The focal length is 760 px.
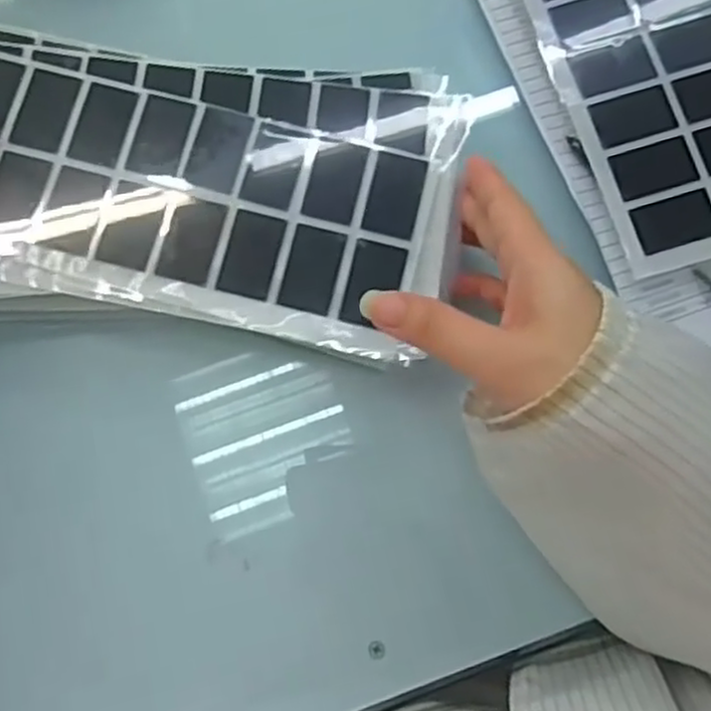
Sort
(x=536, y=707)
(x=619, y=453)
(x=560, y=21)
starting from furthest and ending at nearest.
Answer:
1. (x=560, y=21)
2. (x=536, y=707)
3. (x=619, y=453)

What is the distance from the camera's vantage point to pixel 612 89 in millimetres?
389

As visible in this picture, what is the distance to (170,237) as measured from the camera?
1.128 feet

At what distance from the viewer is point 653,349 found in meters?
0.277

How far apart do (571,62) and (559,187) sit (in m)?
0.064

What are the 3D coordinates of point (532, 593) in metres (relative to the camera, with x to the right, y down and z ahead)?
(0.088, 0.119, 0.396)

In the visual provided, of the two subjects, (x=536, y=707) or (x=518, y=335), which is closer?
(x=518, y=335)

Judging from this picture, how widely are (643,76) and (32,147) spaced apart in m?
0.308

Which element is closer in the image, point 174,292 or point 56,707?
point 174,292

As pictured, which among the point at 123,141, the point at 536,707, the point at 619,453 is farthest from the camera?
the point at 123,141

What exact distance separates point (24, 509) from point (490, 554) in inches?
9.89

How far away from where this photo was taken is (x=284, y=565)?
1.444 ft

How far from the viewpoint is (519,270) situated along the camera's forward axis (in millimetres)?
293

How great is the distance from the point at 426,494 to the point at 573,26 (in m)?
0.257

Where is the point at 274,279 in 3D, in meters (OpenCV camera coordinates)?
(-0.037, -0.035, 0.346)

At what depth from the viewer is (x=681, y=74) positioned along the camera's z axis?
1.284 feet

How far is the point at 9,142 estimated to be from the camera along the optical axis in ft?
1.134

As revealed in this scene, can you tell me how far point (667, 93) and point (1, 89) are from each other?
0.332m

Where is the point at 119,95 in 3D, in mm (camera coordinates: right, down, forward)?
(-114, -126, 354)

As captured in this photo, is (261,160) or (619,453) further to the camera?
(261,160)

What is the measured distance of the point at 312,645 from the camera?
445 millimetres

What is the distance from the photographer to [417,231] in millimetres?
354

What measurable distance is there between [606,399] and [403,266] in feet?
0.395
